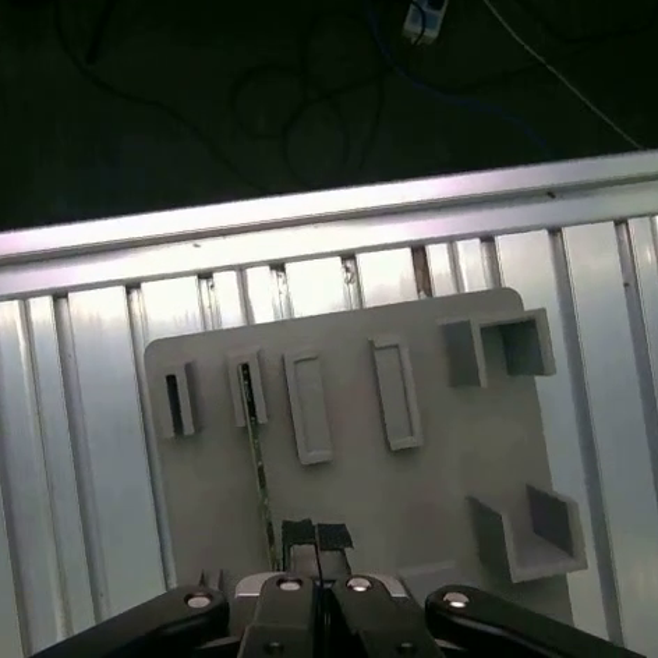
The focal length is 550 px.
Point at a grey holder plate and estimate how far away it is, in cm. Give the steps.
Pixel: (398, 410)
Endpoints: (165, 508), (544, 451)
Size in pixels = √((544 − 165)² + (508 − 451)²) = 383 px
Physical size ≈ 20.7 cm
Depth = focal length × physical size / size in pixels = 550 × 20.7 / 383 = 29.7 cm
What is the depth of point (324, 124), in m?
1.144
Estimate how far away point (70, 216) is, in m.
1.118
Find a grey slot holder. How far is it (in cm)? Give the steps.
Pixel: (540, 547)
Endpoints: (478, 542), (579, 523)
Size in pixels = √((579 − 478)² + (542 − 523)²) = 103 px
Physical size ≈ 5.0 cm
Depth = focal length × physical size / size in pixels = 550 × 5.0 / 103 = 26.7 cm
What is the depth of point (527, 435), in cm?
29.9
